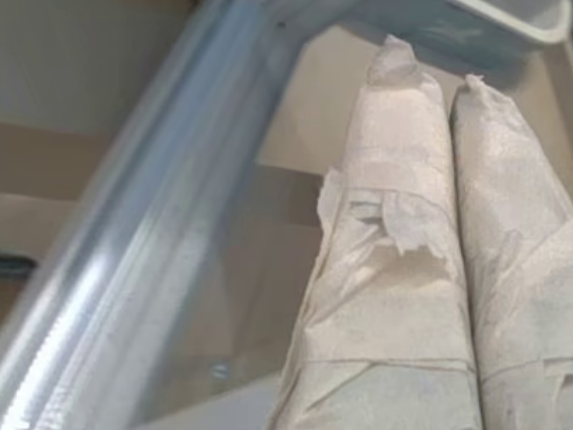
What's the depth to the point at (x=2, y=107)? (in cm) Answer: 42.6
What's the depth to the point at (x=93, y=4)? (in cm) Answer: 48.2
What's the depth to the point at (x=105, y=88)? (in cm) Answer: 47.1
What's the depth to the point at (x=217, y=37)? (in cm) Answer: 45.4
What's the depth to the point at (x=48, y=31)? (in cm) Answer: 45.7
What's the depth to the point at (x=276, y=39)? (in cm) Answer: 48.9
